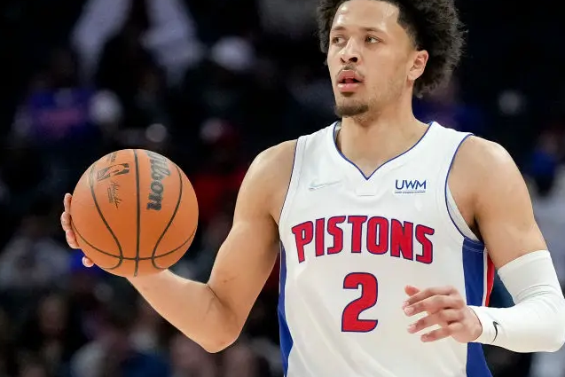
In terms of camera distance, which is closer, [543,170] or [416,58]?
[416,58]

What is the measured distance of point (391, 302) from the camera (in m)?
9.49

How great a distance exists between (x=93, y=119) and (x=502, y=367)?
6.38 m

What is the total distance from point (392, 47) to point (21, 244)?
12.4 meters

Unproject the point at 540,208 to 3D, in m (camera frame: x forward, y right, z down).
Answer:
(21.81, 2.05, 0.16)

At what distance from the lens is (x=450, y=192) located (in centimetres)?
972

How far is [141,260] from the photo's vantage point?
375 inches

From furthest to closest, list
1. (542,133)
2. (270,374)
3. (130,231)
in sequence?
(542,133)
(270,374)
(130,231)

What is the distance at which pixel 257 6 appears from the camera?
26.9m

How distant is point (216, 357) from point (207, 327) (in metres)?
9.84

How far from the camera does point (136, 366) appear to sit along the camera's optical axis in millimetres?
19730

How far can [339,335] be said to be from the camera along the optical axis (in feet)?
31.4

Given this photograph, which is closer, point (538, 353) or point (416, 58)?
point (416, 58)

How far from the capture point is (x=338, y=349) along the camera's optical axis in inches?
377

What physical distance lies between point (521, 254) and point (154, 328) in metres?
11.2

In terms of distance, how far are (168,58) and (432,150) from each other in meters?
16.0

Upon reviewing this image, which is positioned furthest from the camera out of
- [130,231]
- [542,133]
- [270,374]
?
[542,133]

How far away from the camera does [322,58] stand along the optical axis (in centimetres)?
2534

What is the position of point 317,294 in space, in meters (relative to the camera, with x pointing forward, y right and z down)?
(9.68, 0.13, 0.37)

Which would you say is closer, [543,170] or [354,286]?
[354,286]

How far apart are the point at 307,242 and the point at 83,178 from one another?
838mm

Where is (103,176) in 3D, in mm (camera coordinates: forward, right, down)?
(9506, -620, -40)

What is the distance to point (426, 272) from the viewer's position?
9.56 meters
